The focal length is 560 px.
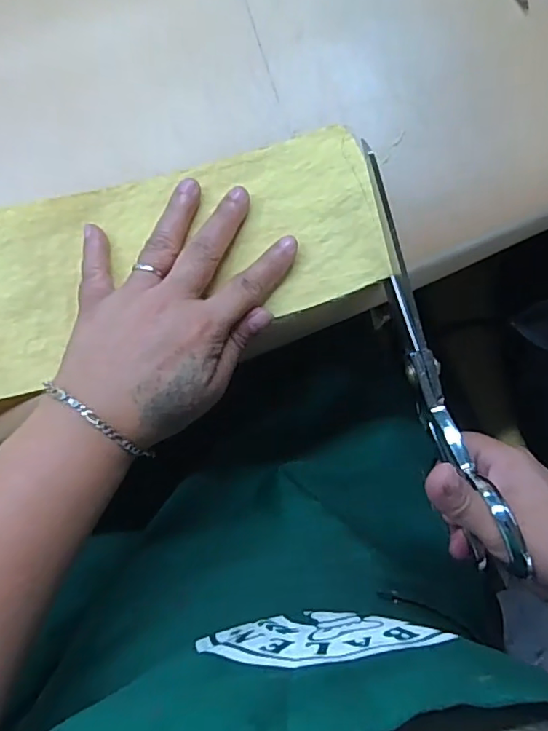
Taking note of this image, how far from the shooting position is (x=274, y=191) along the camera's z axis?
319 mm

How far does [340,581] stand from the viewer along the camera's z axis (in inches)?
12.58

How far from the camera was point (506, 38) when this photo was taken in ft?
1.079

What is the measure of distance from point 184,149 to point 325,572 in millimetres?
256

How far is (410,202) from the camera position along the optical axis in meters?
0.327

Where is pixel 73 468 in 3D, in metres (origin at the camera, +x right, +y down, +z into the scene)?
(-0.088, 0.046, 0.262)

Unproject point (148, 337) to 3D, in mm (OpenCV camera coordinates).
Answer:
(-60, -14, 282)

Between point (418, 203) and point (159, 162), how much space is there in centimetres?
15.1

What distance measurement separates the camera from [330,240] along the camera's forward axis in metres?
0.317

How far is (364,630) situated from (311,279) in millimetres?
180

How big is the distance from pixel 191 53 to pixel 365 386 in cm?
26.2

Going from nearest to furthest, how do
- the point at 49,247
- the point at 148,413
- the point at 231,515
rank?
the point at 148,413
the point at 49,247
the point at 231,515

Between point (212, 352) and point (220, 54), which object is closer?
point (212, 352)

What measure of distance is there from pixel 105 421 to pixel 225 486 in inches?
5.76

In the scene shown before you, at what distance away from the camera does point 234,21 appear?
32.8 cm

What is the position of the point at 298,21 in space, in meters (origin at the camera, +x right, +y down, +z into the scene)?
(0.015, -0.200, 0.326)

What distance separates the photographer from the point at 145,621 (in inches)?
11.76

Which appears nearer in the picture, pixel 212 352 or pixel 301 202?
pixel 212 352

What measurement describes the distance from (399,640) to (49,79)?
0.339m

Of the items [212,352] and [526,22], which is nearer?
[212,352]

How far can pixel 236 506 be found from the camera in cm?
38.3

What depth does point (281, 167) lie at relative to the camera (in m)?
0.320

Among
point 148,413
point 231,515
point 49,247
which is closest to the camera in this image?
point 148,413
